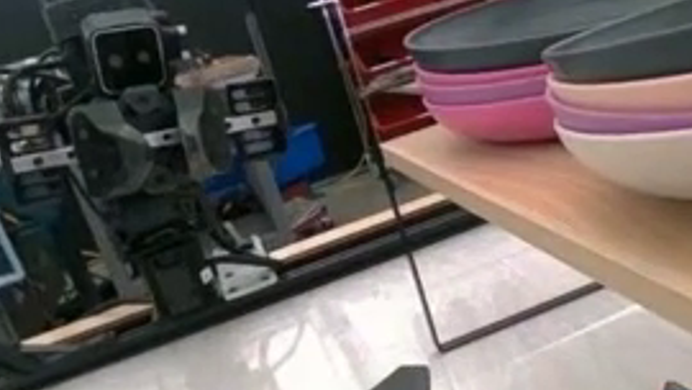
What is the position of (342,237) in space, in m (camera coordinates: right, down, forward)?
(-0.001, 0.042, 0.823)

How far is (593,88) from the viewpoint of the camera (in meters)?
0.216

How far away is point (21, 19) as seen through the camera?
4005 mm

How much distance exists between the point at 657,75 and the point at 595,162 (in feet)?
0.137

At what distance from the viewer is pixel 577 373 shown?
0.468m

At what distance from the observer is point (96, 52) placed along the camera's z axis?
58.2cm

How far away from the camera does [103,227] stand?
2.363 ft

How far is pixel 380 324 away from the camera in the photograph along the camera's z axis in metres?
0.631

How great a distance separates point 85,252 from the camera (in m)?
2.837

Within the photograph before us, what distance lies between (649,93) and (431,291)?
1.578ft

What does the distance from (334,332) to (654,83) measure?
47.8 cm

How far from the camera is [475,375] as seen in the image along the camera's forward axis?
505mm

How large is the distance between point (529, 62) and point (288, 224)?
9.426 ft

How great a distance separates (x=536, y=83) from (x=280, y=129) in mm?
298

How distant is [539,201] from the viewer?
303 millimetres

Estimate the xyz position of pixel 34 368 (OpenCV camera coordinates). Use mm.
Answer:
(-259, 147, 729)

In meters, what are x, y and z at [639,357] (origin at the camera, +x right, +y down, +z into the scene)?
(0.171, 0.095, 0.461)

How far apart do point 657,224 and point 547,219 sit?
4.6 cm
